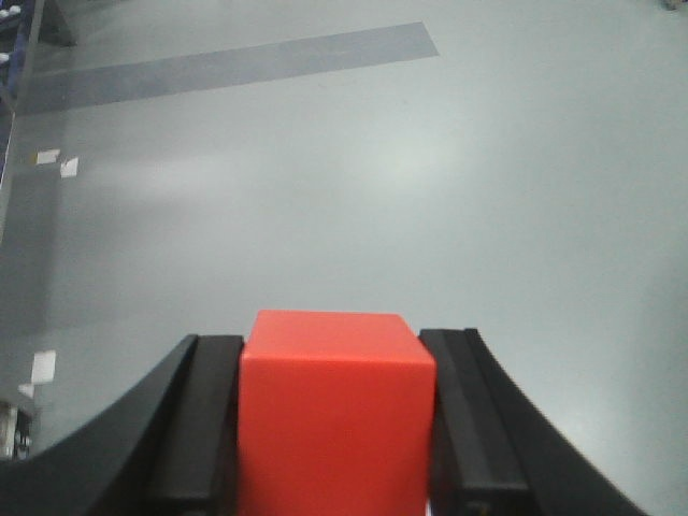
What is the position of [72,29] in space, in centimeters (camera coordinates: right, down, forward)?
(-93.8, -74.1, 195.5)

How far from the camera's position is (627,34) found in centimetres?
184.5

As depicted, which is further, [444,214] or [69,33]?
[69,33]

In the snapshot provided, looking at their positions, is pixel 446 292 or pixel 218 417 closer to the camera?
pixel 218 417

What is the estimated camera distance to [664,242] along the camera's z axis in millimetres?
1345

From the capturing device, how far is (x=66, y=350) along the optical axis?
1.179 metres

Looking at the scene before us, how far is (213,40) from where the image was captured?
1886 mm

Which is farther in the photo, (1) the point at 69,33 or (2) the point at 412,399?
(1) the point at 69,33

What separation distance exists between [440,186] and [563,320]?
0.467 metres

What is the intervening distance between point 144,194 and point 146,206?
5.1 cm

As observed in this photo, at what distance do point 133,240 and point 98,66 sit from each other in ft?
2.581

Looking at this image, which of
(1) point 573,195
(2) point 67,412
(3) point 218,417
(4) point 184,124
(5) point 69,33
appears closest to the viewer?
(3) point 218,417

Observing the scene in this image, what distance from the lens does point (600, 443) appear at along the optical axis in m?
1.056

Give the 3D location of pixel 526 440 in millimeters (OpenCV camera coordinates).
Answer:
(36, 38, 98)

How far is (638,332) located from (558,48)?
1045mm

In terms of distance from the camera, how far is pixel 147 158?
153.9 cm

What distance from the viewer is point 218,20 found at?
76.96 inches

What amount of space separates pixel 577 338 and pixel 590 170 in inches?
20.98

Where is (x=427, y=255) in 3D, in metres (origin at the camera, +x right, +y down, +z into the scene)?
(0.238, 0.054, 1.320)

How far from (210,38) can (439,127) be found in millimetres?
889

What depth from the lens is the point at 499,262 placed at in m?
1.310

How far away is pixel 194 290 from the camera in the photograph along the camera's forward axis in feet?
4.143

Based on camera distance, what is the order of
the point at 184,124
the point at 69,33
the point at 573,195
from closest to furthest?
1. the point at 573,195
2. the point at 184,124
3. the point at 69,33
